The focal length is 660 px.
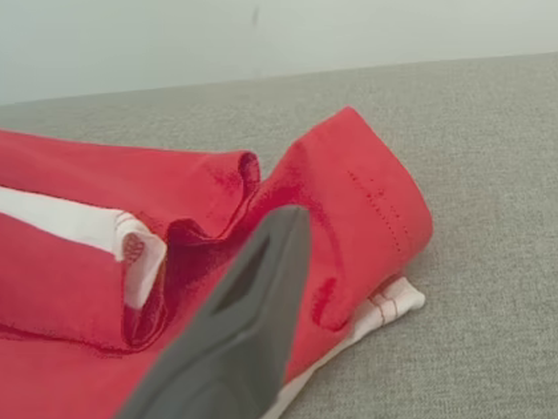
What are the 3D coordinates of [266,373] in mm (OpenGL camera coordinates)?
(-1, -21, -89)

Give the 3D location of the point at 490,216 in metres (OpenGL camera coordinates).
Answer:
(0.090, -0.003, -0.271)

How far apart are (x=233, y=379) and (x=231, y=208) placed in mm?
171

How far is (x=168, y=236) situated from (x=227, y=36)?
1.437ft

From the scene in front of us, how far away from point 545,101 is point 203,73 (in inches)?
15.34

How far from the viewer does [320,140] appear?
0.841 ft

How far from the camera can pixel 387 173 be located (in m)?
0.241

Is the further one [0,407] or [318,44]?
[318,44]

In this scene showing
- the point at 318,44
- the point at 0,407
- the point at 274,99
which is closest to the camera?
the point at 0,407

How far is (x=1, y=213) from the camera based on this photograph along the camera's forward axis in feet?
0.832

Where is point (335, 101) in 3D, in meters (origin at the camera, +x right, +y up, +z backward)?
(0.035, 0.066, -0.406)

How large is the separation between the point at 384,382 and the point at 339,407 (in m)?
0.017

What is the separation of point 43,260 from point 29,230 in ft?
0.044

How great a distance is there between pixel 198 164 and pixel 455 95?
0.591 ft

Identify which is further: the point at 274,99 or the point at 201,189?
the point at 274,99

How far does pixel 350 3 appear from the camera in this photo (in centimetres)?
60.7

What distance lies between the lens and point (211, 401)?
0.079 meters

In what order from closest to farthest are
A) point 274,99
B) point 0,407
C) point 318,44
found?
point 0,407 → point 274,99 → point 318,44

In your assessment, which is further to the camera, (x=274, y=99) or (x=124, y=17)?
(x=124, y=17)

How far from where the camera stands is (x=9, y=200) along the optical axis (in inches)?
10.13

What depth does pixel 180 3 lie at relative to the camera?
63.7cm

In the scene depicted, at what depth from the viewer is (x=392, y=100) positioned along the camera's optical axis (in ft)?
1.281

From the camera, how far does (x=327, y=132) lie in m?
0.259
